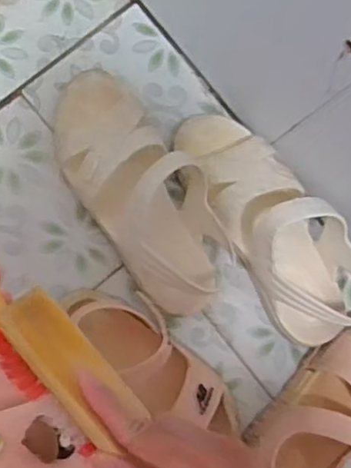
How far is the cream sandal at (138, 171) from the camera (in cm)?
56.0
